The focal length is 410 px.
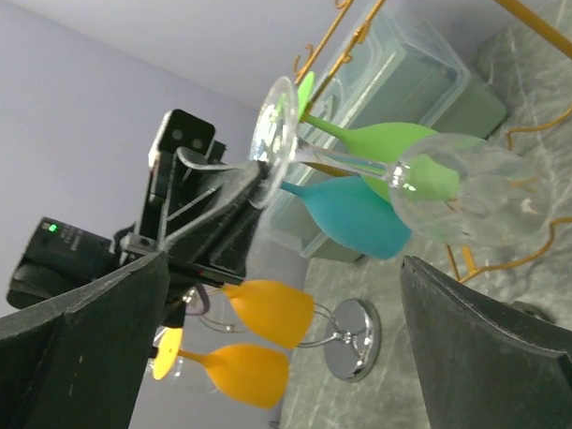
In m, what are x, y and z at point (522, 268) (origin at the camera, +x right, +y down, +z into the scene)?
(0.291, 0.066, 0.488)

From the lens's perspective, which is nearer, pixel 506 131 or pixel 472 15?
pixel 506 131

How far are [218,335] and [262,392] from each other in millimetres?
355

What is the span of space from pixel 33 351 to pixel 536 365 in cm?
8.8

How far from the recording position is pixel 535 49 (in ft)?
1.89

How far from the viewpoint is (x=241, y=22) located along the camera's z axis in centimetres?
79.1

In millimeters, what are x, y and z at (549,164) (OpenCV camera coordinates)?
(333, -63, 500)

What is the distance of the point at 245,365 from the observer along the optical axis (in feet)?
1.81

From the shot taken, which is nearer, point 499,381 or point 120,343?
point 499,381

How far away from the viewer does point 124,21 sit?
2.761 ft

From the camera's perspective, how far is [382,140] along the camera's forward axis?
1.170 ft

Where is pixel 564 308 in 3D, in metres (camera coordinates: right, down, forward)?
(0.303, 0.102, 0.430)

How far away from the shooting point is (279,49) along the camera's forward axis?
839 millimetres

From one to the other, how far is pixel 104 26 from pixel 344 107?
1.970 ft

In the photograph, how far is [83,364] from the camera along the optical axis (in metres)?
0.09

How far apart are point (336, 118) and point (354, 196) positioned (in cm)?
21.8

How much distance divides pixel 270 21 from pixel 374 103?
33.9 cm

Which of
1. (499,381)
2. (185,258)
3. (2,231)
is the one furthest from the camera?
(2,231)

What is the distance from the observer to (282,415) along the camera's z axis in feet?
2.87

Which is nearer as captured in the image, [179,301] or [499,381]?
[499,381]

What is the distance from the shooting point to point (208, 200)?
0.25 metres

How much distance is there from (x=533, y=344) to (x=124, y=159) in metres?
0.91

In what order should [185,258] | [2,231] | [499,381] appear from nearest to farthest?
[499,381] → [185,258] → [2,231]
